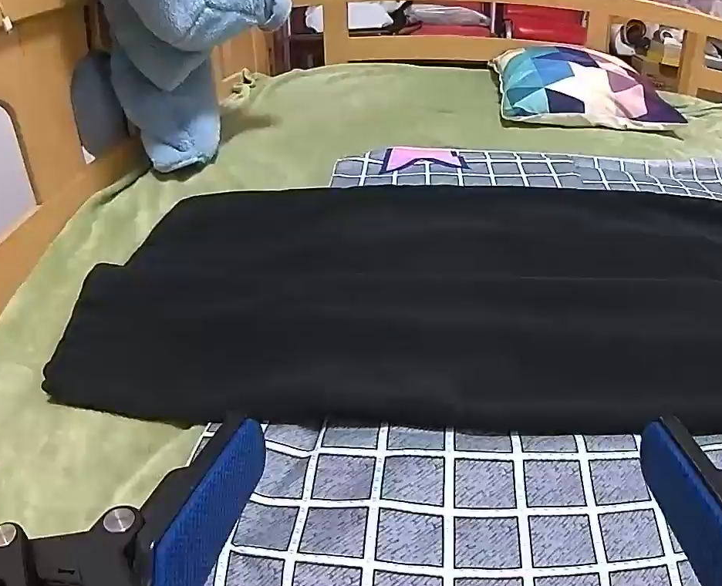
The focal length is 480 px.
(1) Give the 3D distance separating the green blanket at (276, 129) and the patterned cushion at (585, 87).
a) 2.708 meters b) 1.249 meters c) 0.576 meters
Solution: c)
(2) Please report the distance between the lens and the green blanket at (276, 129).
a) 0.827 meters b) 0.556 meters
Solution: a)
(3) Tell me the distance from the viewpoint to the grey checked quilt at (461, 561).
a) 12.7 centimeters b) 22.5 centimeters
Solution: b)
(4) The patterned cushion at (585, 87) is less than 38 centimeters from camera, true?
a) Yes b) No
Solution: b)
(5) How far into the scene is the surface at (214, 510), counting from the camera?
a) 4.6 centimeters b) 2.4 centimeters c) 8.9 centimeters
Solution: c)
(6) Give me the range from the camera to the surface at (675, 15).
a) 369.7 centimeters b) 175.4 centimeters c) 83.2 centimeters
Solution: c)
